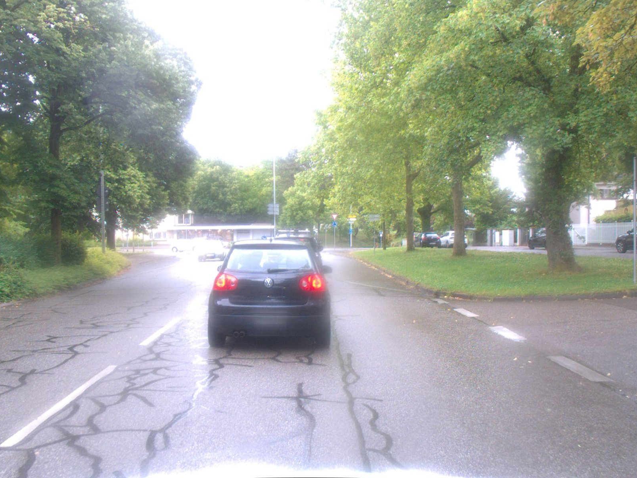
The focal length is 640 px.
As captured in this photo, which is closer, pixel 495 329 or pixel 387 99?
pixel 495 329

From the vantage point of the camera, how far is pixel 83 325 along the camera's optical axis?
38.0ft

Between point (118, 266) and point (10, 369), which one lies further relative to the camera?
point (118, 266)

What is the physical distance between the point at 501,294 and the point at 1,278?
42.9 ft

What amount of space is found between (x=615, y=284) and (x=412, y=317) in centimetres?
599

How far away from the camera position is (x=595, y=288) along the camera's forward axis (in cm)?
1543

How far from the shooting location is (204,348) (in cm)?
880

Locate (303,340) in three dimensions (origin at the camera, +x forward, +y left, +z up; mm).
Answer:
(8604, 196, -1297)

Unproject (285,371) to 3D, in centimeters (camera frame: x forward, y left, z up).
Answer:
(817, 42, -160)

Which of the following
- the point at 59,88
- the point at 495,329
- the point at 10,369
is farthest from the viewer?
the point at 59,88

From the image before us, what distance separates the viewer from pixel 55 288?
63.2ft

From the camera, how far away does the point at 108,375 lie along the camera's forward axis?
710 cm

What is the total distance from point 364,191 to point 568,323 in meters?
38.2

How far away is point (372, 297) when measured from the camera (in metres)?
16.8

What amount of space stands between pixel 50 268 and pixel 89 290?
282 cm

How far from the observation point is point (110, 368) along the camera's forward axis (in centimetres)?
744

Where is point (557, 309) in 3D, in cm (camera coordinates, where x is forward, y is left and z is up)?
(1310, -483, -136)

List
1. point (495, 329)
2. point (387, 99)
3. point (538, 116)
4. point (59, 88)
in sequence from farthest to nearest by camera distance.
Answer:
1. point (387, 99)
2. point (59, 88)
3. point (538, 116)
4. point (495, 329)

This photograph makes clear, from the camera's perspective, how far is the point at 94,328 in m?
10.9

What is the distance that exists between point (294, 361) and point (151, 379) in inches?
74.0

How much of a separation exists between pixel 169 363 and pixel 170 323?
3569 millimetres

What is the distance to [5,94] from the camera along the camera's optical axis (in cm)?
2238

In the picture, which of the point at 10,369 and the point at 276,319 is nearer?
the point at 10,369
